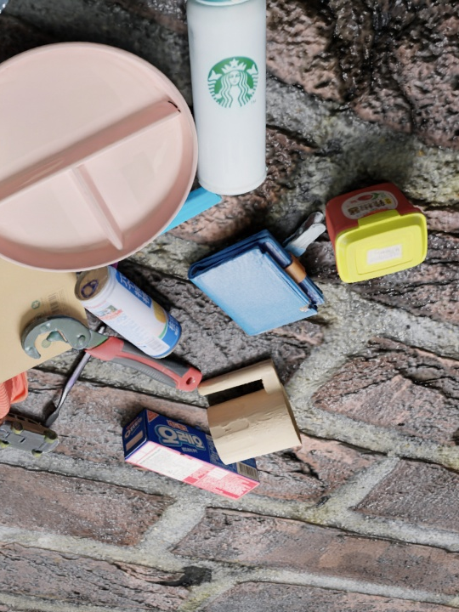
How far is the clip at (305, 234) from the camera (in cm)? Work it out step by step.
Edges: (324, 215), (288, 251)
True size across the view ≈ 5.6 cm
Apparent size = √((324 - 288)² + (251 - 215)²) = 51 px
Focal length ≈ 780 px
Depth = focal length · true size / apparent size = 780 · 5.6 / 51 = 85.6 cm
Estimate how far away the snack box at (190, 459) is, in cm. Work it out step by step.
Edges: (122, 430), (259, 481)
True size across the view ≈ 20.2 cm
Apparent size = √((259 - 122)² + (481 - 430)²) = 146 px
Depth = focal length · true size / apparent size = 780 · 20.2 / 146 = 107.9 cm
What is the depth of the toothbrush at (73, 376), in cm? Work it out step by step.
Edges: (103, 323), (47, 426)
True size across the view ≈ 14.7 cm
Apparent size = √((103 - 47)² + (426 - 323)²) = 117 px
Depth = focal length · true size / apparent size = 780 · 14.7 / 117 = 98.0 cm
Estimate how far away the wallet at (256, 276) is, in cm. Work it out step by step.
Edges: (188, 270), (323, 302)
True size across the view ≈ 15.5 cm
Apparent size = √((323 - 188)² + (302 - 270)²) = 139 px
Depth = focal length · true size / apparent size = 780 · 15.5 / 139 = 87.0 cm
